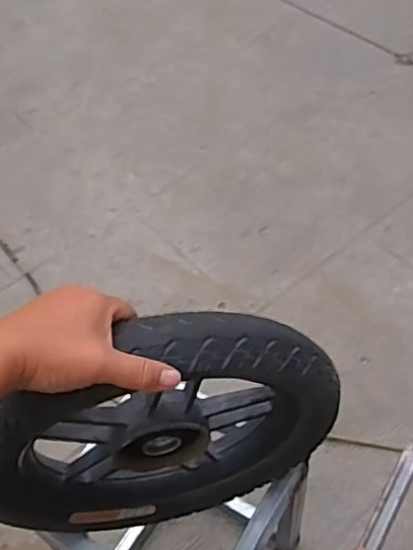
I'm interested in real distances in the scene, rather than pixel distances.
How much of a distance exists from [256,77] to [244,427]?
4.117ft

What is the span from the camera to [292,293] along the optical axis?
1.297 meters

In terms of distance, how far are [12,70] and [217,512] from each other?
134.6 cm

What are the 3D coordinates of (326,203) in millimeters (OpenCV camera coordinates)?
(269, -161, 1450)

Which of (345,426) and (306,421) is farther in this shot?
(345,426)

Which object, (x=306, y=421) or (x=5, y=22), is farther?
(x=5, y=22)

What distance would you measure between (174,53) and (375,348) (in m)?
1.094

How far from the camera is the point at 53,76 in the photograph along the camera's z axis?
70.27 inches

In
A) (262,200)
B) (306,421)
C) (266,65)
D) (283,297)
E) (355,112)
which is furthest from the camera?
(266,65)

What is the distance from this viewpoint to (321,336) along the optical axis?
48.55 inches

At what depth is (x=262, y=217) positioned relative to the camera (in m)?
1.428

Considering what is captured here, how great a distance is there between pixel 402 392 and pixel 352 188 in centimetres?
52.9

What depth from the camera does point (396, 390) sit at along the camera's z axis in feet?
3.733

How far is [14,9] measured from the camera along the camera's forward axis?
6.667 feet

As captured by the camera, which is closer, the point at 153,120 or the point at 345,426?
the point at 345,426

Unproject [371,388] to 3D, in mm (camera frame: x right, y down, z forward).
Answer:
(300, 206, 1154)

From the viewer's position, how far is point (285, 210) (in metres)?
1.445

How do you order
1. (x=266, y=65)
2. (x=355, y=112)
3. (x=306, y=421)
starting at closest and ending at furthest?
(x=306, y=421), (x=355, y=112), (x=266, y=65)

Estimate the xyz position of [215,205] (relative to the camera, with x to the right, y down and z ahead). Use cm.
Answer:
(2.1, -15.5, 144.7)

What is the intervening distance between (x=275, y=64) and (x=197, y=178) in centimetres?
49.3

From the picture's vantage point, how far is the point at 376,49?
5.959 feet

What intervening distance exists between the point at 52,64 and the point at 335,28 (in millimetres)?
805

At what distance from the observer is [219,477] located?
0.698 meters
